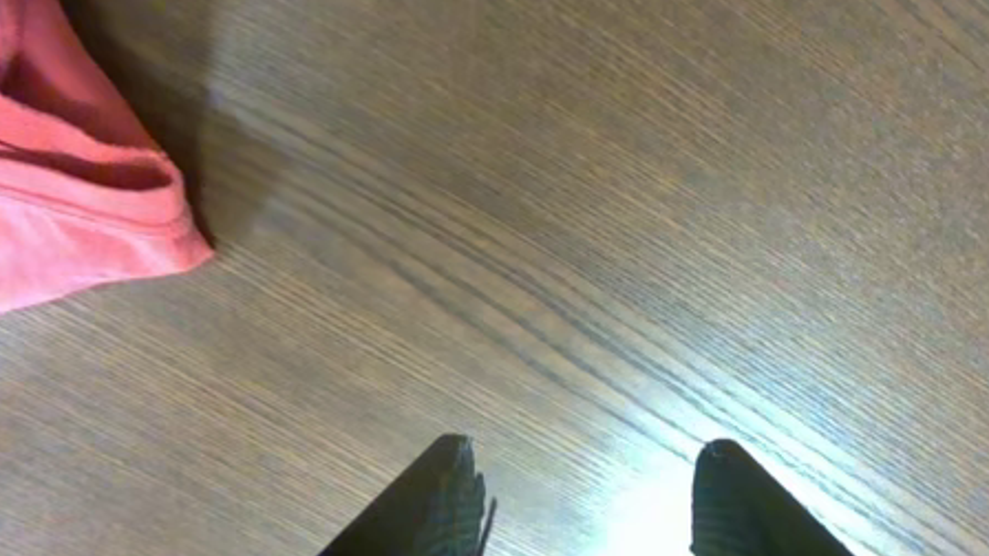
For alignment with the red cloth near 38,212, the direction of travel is left.
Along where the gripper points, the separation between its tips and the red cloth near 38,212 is 12.9 cm.
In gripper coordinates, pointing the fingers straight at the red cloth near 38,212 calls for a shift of 17.1 cm to the left and 2.1 cm down.
